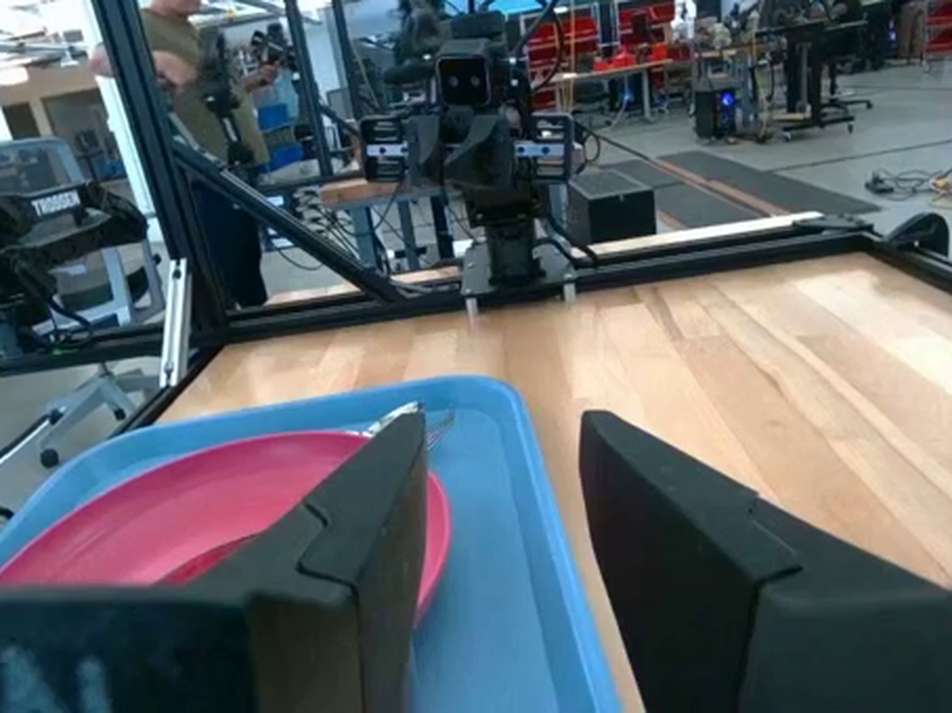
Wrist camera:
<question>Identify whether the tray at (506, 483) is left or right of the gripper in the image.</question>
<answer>I'd say right.</answer>
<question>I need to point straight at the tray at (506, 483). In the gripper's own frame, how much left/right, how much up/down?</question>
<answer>It's 3.1 cm to the right and 18.6 cm down.</answer>
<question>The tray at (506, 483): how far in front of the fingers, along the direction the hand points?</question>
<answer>About 27.9 cm, forward only.</answer>
